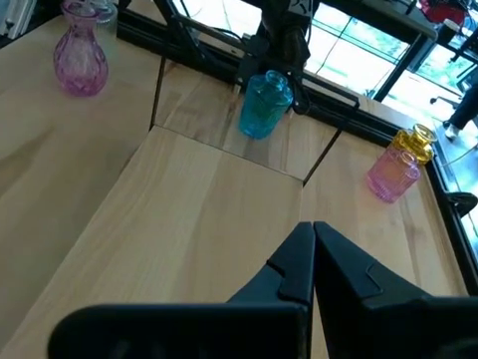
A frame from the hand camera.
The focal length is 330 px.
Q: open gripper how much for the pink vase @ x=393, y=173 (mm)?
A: 86
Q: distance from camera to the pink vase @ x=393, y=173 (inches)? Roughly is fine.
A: 21
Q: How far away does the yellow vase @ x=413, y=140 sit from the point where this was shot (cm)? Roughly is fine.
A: 56
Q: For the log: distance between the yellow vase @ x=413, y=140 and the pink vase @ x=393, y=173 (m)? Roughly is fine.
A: 0.08
